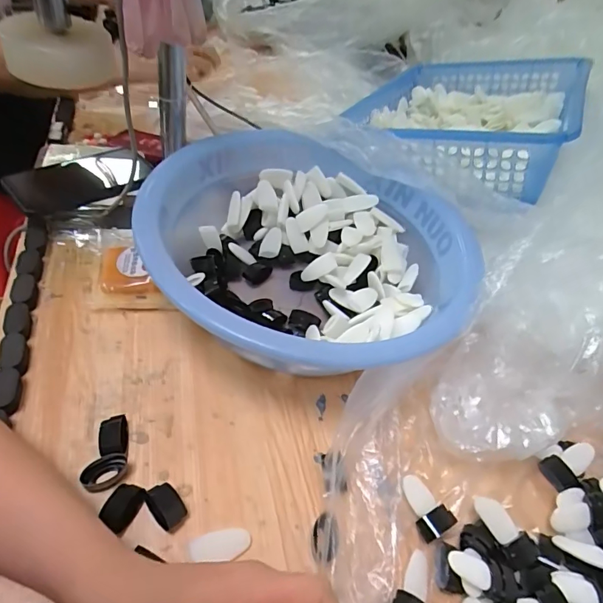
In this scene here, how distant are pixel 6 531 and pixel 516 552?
351 mm

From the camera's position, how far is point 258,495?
14.37 inches

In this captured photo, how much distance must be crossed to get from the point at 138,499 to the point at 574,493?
372 millimetres

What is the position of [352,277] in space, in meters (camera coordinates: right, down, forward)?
(0.059, -0.028, 0.509)

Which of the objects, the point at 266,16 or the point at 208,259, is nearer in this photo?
the point at 208,259

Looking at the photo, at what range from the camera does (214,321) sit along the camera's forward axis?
336 millimetres

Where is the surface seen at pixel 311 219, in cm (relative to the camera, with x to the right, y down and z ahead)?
(1.2, -10.2, 54.0)

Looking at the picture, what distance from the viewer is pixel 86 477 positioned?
1.088 ft

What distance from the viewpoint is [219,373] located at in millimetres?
434

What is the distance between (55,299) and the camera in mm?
453

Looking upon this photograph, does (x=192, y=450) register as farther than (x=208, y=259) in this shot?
No

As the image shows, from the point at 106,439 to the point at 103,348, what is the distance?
10.2cm

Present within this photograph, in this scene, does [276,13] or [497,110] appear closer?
[497,110]

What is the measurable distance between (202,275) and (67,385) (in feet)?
0.534

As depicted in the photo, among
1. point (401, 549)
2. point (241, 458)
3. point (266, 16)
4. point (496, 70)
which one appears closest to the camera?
point (401, 549)

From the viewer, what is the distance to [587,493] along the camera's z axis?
1.274 ft

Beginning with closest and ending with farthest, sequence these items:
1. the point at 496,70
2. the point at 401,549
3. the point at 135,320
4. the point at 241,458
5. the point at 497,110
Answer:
the point at 401,549
the point at 241,458
the point at 135,320
the point at 497,110
the point at 496,70

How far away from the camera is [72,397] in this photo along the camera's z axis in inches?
15.27

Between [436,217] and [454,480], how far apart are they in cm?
28.8

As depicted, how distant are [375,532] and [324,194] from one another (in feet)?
1.343

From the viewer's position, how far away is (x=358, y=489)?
0.367 metres

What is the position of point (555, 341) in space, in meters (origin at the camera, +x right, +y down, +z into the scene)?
(0.231, 0.036, 0.398)

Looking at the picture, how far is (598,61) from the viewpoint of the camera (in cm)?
73.0
